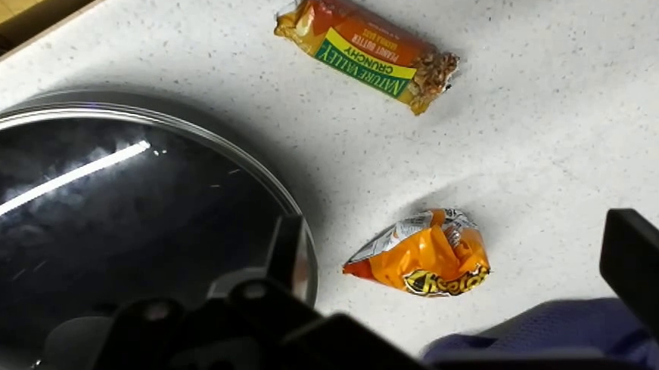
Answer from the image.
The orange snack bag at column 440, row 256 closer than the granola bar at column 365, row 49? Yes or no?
No
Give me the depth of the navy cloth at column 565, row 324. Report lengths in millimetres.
About 528 mm
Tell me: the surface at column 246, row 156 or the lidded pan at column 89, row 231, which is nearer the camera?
The surface at column 246, row 156
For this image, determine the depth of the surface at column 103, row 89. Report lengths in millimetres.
About 380 mm
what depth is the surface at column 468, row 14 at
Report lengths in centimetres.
About 37.2 cm
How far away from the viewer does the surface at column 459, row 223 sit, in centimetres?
About 43.8 cm
